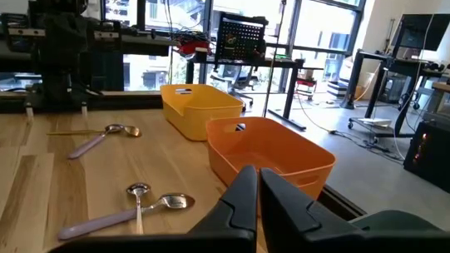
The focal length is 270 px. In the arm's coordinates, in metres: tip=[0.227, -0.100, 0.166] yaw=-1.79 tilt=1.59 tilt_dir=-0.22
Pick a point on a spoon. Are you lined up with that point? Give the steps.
Spoon: pixel (175, 200)
Spot straight below the gripper: below the image
Offset right in the image: about -0.074 m
Offset up in the image: about 0.222 m
Image right, in the arm's axes = (cos(yaw), sin(yaw)) = (cos(-1.79), sin(-1.79)) = (-0.217, -0.976)
Image up, in the arm's axes = (-sin(yaw), cos(yaw)) = (0.976, -0.217)
Move = offset right * image right + offset up * image up = -0.074 * (-0.217, -0.976) + 0.222 * (0.976, -0.217) = (0.233, 0.024) m
New position = tip + move = (0.227, -0.100) + (0.233, 0.024) = (0.460, -0.076) m
Distance to move = sqrt(0.233^2 + 0.024^2) = 0.234 m
Lined up (within 0.02 m)? 0.234 >= 0.02, so no
